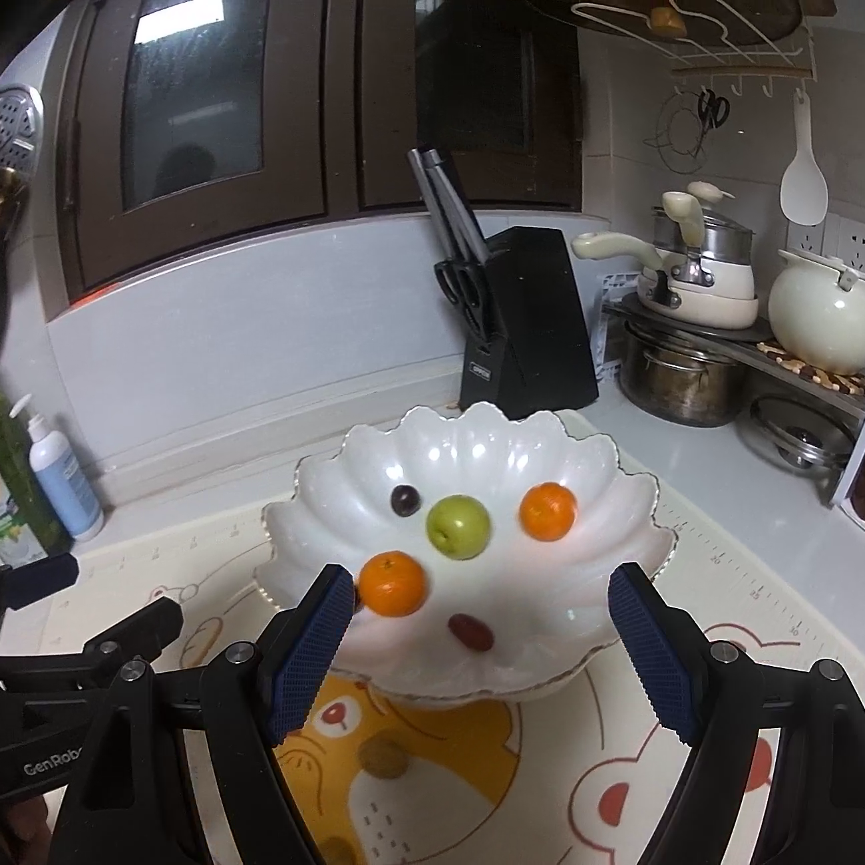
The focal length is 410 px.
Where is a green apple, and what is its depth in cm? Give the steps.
Pixel: (458, 526)
Endpoints: (426, 527), (491, 527)
Apparent size = 491 - 426 = 65 px
Physical size ~ 4.9 cm
Distance from the camera = focal length * physical size / apparent size = 410 * 4.9 / 65 = 30.9 cm
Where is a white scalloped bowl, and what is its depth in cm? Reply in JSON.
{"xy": [355, 458], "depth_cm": 35.5}
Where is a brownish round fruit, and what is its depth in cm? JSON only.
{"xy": [404, 500], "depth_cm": 34.5}
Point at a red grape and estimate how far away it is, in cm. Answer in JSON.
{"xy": [472, 633], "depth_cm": 24.2}
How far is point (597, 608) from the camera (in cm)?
25.6
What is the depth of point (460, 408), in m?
0.531
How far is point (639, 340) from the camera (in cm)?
49.2
